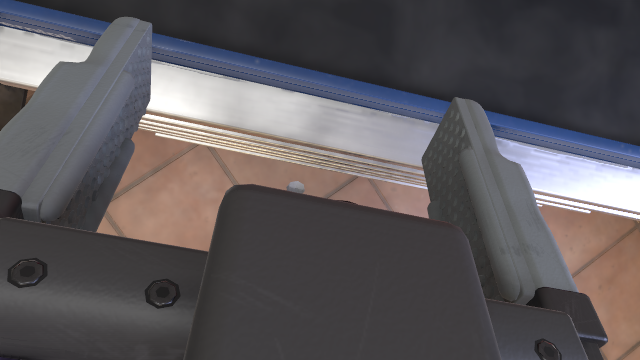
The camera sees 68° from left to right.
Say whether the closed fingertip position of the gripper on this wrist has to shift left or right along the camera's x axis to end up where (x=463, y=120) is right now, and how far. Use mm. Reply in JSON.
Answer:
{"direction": "right", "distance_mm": 50}

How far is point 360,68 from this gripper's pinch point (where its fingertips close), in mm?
155

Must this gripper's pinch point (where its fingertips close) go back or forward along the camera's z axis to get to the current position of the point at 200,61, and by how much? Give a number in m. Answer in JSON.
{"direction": "forward", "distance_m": 0.131}

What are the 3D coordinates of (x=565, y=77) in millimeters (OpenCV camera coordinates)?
(167, -70, 324)

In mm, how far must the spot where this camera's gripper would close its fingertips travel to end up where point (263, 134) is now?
172

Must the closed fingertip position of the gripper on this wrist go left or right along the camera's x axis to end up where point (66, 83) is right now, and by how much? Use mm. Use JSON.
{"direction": "left", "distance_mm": 51}

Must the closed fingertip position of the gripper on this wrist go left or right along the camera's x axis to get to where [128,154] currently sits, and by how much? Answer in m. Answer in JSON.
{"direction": "left", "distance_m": 0.047}

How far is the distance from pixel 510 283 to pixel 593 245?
5.011ft

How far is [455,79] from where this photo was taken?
0.311m

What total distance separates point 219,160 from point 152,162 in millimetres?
166

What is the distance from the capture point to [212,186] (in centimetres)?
122.7

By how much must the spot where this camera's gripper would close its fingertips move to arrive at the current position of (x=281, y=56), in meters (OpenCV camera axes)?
(-0.018, -0.049, 0.137)

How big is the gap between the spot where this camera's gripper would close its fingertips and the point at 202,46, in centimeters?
14.4

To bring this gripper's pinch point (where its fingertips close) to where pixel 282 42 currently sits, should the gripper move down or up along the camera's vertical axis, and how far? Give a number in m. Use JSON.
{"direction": "up", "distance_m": 0.058}

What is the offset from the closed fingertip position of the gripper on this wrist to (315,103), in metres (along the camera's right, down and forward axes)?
(0.003, -0.026, 0.173)

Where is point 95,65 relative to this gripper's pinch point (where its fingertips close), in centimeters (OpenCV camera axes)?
(-4.8, -0.1, -4.0)

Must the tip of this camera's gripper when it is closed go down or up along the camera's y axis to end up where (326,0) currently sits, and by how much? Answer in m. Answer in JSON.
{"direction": "up", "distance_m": 0.085}

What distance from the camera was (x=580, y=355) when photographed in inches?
3.08

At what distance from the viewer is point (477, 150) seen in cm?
13.4

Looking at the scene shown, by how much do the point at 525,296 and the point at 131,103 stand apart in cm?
11.1
